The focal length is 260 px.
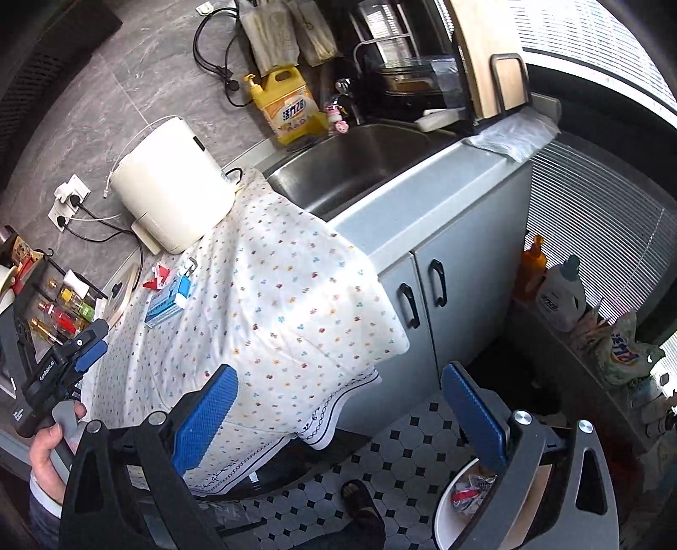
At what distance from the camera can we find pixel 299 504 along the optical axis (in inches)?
34.39

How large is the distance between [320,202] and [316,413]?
0.500 m

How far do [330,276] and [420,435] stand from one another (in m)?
0.929

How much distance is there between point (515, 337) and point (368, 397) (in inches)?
24.36

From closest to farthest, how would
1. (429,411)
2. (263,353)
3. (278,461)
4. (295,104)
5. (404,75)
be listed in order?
(263,353) < (404,75) < (295,104) < (278,461) < (429,411)

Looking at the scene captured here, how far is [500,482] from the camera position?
41 millimetres

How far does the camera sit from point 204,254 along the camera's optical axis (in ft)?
1.470

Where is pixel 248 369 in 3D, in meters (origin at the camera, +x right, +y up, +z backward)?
(-0.105, -0.092, -0.282)

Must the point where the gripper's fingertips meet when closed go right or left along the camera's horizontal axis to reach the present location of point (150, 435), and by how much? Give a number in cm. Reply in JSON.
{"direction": "left", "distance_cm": 6.1}

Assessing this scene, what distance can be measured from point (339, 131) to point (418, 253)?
303 mm

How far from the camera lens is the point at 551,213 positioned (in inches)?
19.00

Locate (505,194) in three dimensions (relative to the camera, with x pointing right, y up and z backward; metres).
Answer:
(0.282, 0.161, -0.352)

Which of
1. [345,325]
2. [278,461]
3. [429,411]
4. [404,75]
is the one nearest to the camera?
[345,325]

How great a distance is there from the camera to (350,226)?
0.322 meters

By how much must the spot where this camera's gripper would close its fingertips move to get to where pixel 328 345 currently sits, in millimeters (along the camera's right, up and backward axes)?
(-13, -32, -188)

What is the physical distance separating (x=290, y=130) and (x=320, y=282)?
20.82 inches

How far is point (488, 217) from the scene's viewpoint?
0.365m

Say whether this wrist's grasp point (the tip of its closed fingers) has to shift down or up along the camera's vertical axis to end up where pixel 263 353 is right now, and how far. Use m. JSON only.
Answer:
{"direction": "down", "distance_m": 0.035}

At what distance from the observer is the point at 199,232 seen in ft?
1.573

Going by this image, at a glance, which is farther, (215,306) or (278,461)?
(278,461)

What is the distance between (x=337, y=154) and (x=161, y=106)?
1.676 ft

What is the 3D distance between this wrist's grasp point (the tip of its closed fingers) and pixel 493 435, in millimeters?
83

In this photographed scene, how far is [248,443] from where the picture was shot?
0.360m

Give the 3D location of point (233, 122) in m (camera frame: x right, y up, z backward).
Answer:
(-0.289, 0.461, -0.567)

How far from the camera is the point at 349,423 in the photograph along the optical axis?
2.132 feet

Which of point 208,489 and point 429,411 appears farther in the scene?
point 429,411

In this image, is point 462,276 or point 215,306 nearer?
point 215,306
